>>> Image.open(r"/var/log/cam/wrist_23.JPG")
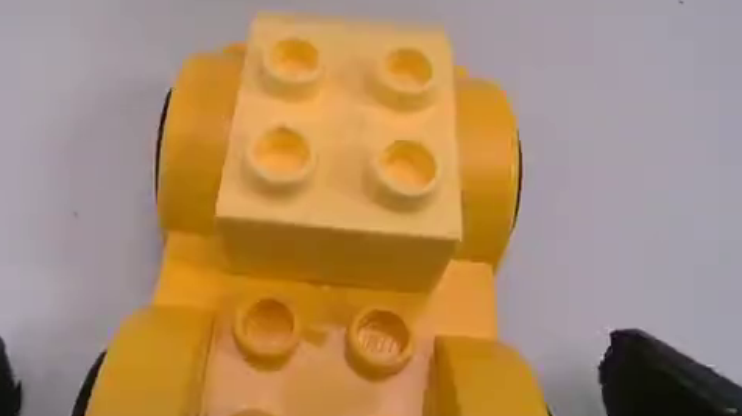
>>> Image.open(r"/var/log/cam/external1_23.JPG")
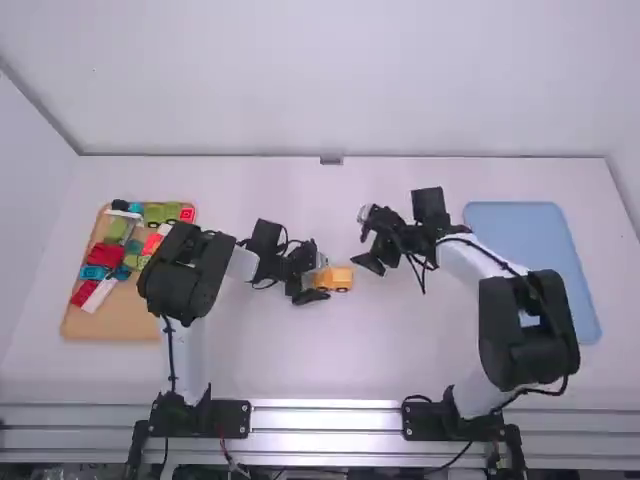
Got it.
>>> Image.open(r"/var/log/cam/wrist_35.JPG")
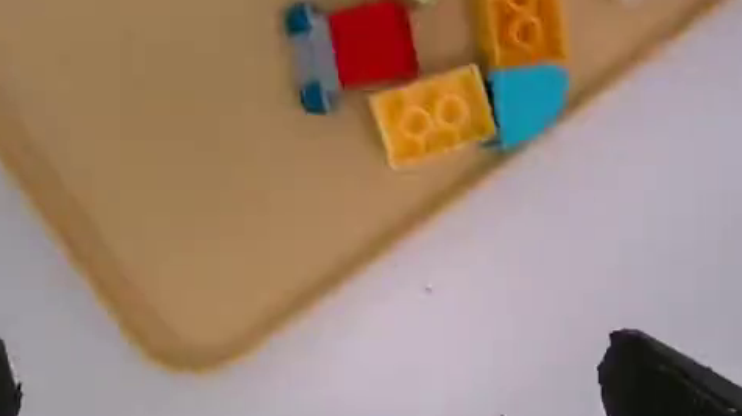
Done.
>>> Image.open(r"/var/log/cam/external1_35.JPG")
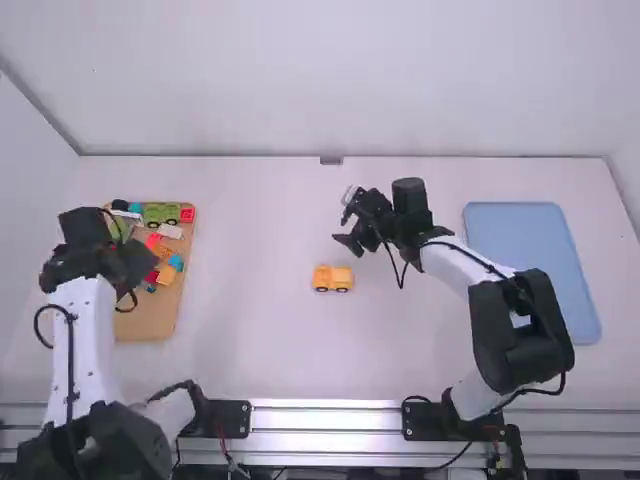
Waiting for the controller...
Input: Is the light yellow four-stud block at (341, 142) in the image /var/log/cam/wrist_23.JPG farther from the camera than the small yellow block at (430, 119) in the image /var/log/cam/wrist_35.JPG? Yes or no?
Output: No
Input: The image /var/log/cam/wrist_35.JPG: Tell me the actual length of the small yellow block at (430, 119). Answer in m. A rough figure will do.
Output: ~0.05 m
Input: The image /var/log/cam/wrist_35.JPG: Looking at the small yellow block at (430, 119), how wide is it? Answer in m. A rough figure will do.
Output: ~0.03 m
